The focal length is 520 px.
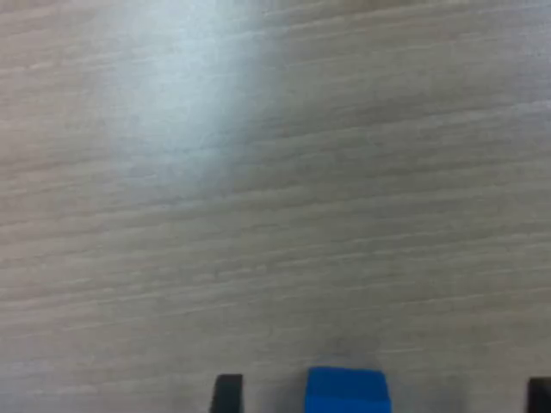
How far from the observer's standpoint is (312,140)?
0.178 m

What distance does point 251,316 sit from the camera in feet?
0.601

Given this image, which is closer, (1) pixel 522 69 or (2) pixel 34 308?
(1) pixel 522 69

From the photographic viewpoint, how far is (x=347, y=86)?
0.176 meters

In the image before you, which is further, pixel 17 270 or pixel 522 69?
pixel 17 270

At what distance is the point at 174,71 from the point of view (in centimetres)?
18.2

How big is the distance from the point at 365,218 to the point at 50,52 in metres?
0.124

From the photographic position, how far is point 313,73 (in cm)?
17.7

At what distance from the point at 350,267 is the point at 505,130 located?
0.219ft

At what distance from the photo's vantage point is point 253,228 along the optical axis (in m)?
0.182

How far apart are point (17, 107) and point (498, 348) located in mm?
185

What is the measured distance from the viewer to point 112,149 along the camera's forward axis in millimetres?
186

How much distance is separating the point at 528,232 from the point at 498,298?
0.076 ft

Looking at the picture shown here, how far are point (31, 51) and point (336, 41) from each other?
0.351 feet

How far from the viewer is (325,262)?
0.180 metres

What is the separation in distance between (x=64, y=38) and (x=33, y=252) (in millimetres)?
77

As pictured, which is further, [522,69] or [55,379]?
[55,379]

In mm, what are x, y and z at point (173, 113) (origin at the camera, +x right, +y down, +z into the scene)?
(-35, -33, 183)

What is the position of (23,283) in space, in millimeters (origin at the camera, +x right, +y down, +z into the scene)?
(-91, 27, 192)

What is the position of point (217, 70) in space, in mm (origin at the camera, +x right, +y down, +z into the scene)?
(-20, -47, 181)

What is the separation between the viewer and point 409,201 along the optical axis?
176 mm
